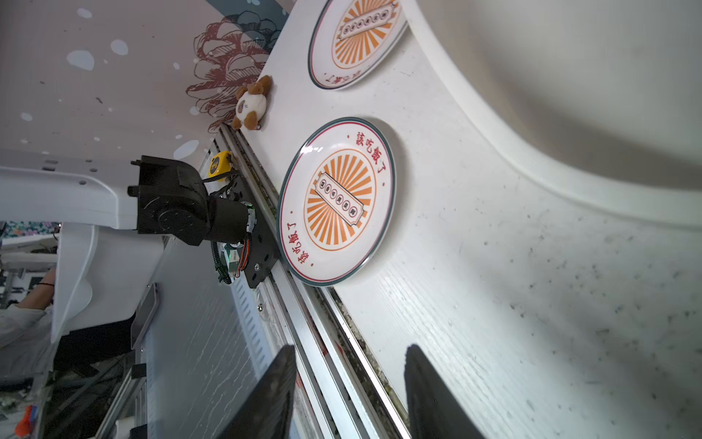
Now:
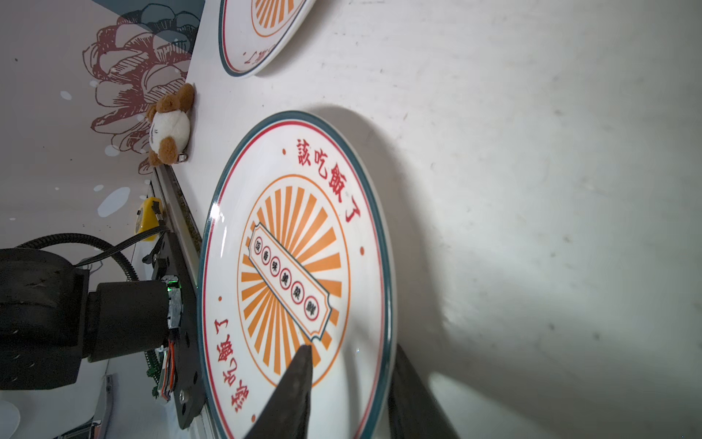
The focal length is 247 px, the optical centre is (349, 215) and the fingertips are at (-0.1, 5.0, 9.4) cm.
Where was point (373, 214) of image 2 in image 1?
[392, 166]
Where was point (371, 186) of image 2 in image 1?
[393, 155]
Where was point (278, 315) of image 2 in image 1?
[332, 217]
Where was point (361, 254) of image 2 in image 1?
[382, 186]
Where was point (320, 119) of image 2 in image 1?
[374, 125]
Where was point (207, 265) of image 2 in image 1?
[285, 193]
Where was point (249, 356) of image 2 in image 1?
[309, 239]
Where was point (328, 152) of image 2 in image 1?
[374, 140]
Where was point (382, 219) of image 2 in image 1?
[396, 168]
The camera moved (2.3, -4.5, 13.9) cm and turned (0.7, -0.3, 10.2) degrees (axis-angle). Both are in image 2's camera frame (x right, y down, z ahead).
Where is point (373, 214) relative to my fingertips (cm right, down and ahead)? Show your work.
Match in image 1: (392, 166)
Lens distortion: small, but non-square pixels can throw off triangulation
Estimated depth ≈ 8.8 cm
Right of the camera = (x − centre x) × depth ÷ focal length = (373 − 349) × 8.8 ÷ 247 = 0.9 cm
Down from the camera = (y − centre y) × depth ÷ focal length = (214 − 215) × 8.8 ÷ 247 = 0.0 cm
Offset = (right, down, depth) − fingertips = (0.9, 0.0, 8.8) − (-0.1, 5.0, 9.4) = (1.0, -5.0, -0.6) cm
Between the fingers? no
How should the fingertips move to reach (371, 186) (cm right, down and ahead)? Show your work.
Match in image 1: (393, 155)
Lens distortion: small, but non-square pixels can throw off triangulation
Estimated depth ≈ 8.7 cm
Right of the camera = (x − centre x) × depth ÷ focal length = (371 − 349) × 8.7 ÷ 247 = 0.8 cm
Down from the camera = (y − centre y) × depth ÷ focal length = (186 − 215) × 8.7 ÷ 247 = -1.0 cm
Offset = (right, down, depth) − fingertips = (0.8, -1.0, 8.7) − (-0.1, 5.0, 9.4) = (0.9, -6.0, -0.7) cm
Between the fingers? no
